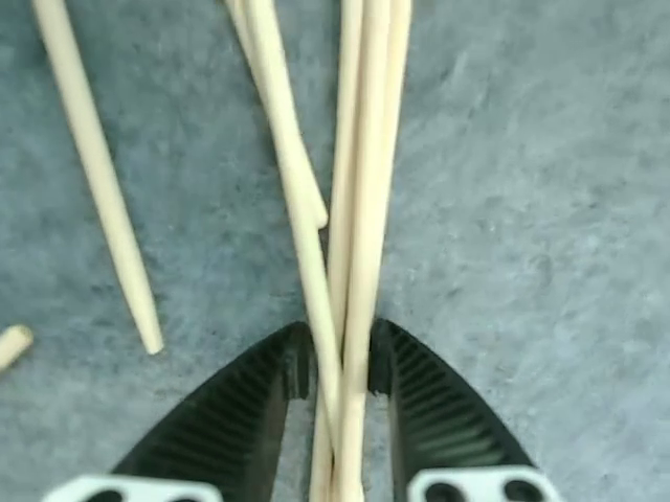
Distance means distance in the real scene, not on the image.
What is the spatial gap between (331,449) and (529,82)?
0.348ft

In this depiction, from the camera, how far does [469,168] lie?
0.12 m

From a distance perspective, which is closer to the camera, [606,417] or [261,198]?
[261,198]

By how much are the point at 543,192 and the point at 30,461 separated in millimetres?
148

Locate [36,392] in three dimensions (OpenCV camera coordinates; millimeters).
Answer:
(-76, 35, 116)

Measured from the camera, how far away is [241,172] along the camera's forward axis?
11.2 cm

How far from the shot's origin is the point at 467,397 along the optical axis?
0.10m

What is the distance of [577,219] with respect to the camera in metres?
0.12

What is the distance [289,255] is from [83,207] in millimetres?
48

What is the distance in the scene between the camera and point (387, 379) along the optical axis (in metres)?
0.11

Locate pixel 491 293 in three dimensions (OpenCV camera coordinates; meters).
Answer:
(0.039, 0.011, 0.125)

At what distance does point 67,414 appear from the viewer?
0.386 feet

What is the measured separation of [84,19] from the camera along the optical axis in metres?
0.10

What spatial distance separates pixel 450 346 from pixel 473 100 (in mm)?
63

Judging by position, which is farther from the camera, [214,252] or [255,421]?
[214,252]

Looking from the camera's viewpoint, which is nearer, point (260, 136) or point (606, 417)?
point (260, 136)

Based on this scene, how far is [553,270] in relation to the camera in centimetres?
12.6

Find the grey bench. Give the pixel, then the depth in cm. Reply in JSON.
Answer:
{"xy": [522, 210], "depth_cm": 12.2}
